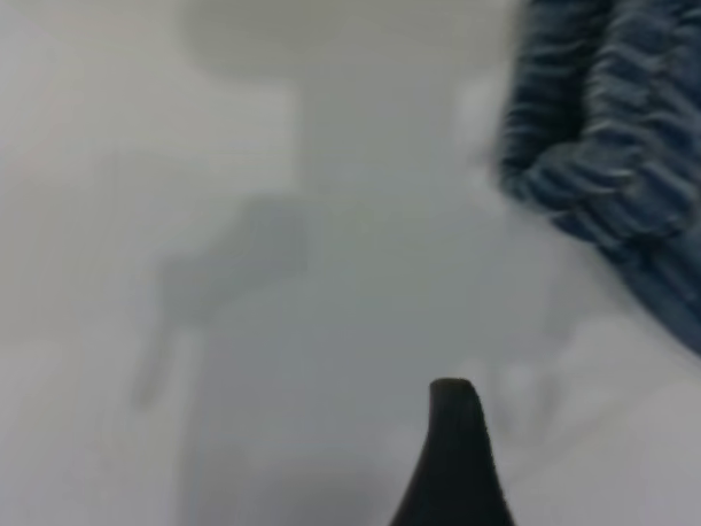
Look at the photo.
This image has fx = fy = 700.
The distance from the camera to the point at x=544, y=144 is 20.4 cm.
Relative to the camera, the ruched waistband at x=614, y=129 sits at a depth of 19.0 cm.
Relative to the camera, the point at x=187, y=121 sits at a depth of 21.8 cm.
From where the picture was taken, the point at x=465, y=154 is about 21.9 cm away.
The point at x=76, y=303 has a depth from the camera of 22.4 cm.
